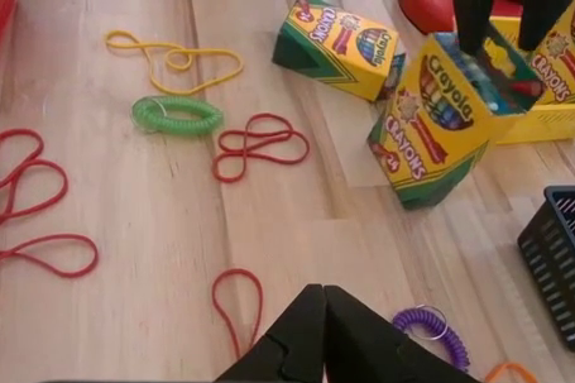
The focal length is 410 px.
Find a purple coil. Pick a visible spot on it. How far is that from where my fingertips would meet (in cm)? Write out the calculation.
Where the fingertips would meet: pixel (330, 300), depth ≈ 10.9 cm
Purple coil: pixel (415, 316), depth ≈ 25.4 cm
Forward = object depth − fingertip depth = 25.4 − 10.9 = 14.5 cm
Right of the fingertips ≈ 6.7 cm
Down from the fingertips ≈ 3.5 cm
Distance = √(forward² + right² + down²) = √(14.5² + 6.7² + 3.5²) = 16.4 cm
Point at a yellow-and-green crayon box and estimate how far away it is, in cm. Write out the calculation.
Position in the image: (460, 99)
Edge pixels: (384, 171), (508, 43)
Apparent span = √((508 − 384)² + (171 − 43)²) = 178 px
Physical span ≈ 11.3 cm
Distance = focal length × physical span ÷ apparent span = 410 × 11.3 ÷ 178 = 26.0 cm
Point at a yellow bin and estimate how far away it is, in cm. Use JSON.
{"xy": [555, 121], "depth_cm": 34.4}
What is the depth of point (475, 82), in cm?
23.1
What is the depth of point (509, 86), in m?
0.232
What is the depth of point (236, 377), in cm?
6.1
